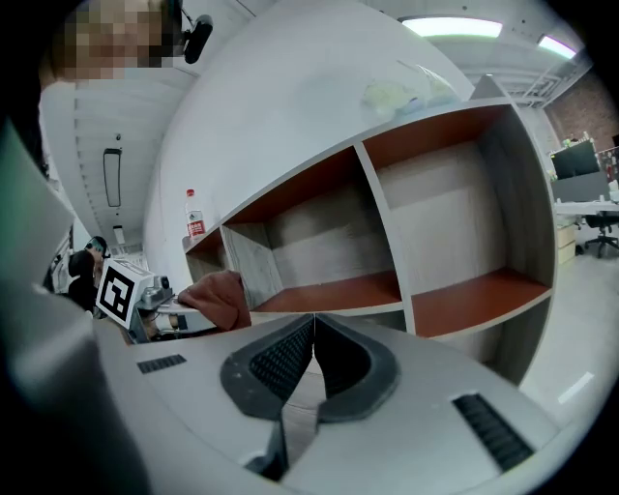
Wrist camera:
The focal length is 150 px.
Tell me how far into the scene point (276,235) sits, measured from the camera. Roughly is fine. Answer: 40 centimetres
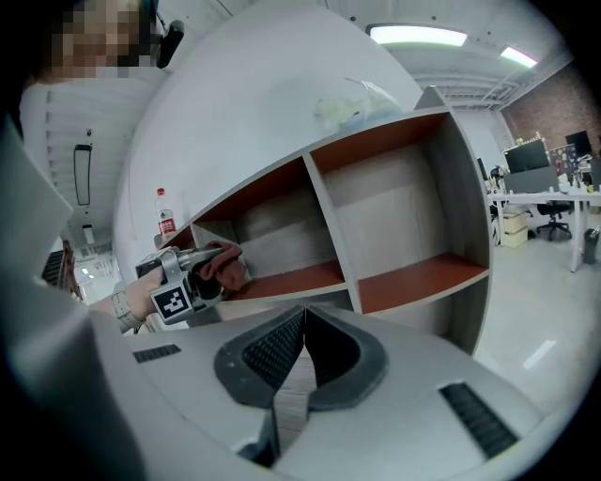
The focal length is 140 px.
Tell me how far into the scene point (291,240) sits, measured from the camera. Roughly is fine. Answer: 37 centimetres
